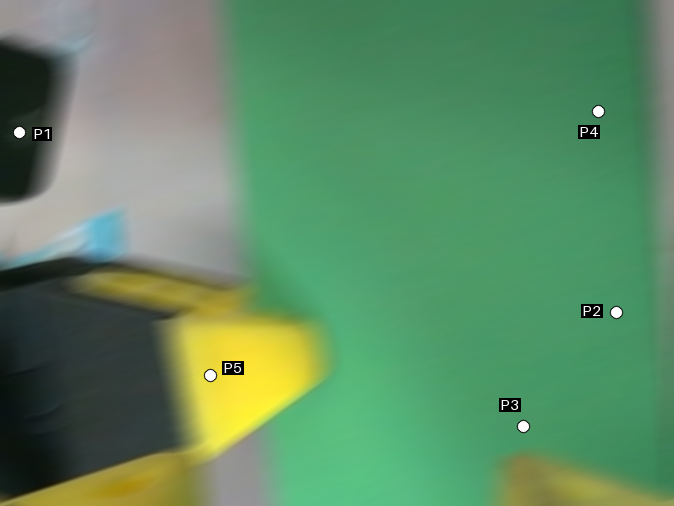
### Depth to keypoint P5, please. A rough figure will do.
15cm

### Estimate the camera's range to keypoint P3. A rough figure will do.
15cm

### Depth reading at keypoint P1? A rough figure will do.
18cm

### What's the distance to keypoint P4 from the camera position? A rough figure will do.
14cm

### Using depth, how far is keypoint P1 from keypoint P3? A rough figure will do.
15cm

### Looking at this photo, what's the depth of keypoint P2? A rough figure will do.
14cm

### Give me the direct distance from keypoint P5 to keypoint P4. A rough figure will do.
10cm

